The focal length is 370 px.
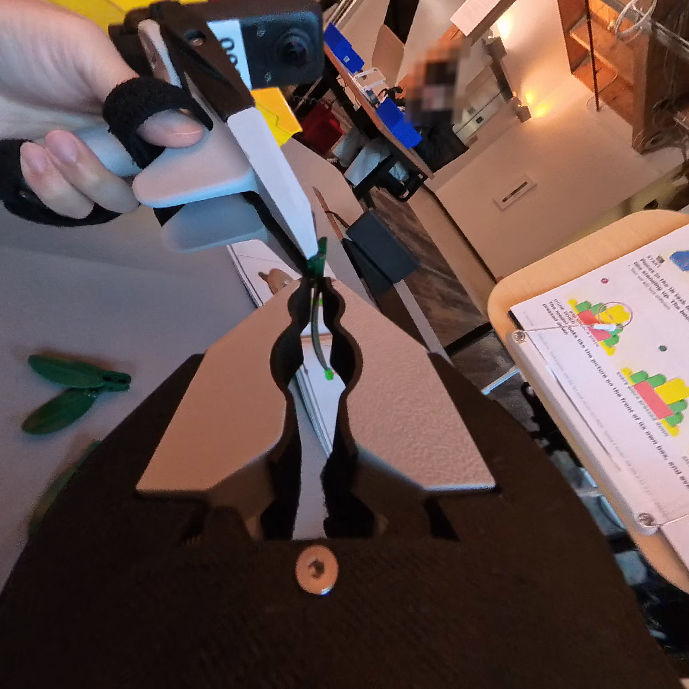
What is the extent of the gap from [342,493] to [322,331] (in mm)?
159

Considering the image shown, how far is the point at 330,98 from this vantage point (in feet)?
11.57

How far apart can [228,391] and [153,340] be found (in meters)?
0.18

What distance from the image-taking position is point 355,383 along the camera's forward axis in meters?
0.09

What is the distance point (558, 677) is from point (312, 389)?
274mm

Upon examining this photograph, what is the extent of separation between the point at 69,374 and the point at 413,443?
0.19 m

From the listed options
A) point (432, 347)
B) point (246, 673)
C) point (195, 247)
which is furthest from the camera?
point (432, 347)

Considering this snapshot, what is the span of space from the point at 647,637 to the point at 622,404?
1.346 feet

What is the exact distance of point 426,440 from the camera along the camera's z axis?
76 mm

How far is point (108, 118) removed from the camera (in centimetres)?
13.0

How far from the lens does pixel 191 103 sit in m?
0.14

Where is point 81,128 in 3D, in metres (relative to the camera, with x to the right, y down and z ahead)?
(-0.128, -0.106, 0.162)

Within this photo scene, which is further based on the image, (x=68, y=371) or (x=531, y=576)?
(x=68, y=371)

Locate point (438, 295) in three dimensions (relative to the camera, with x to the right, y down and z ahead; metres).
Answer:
(0.926, -0.515, 3.680)

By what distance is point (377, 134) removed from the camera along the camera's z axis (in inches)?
87.32

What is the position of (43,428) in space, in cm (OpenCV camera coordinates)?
(-14.1, 3.8, 16.7)

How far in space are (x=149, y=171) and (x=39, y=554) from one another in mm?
135

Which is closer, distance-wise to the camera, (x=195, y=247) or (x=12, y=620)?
(x=12, y=620)

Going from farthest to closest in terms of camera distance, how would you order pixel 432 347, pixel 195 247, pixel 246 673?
pixel 432 347, pixel 195 247, pixel 246 673

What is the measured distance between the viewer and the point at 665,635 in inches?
54.61

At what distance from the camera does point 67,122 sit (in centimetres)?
16.0

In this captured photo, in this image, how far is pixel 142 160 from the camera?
14.2 centimetres
